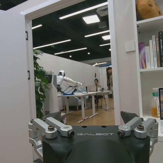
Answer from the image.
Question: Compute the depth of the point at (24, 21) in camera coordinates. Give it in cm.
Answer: 179.2

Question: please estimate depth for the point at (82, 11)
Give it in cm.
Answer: 470.6

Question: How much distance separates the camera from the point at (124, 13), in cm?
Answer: 123.0

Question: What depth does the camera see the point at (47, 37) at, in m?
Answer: 7.634

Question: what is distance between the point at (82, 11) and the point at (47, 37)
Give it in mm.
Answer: 3511

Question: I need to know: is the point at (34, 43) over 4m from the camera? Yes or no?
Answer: Yes

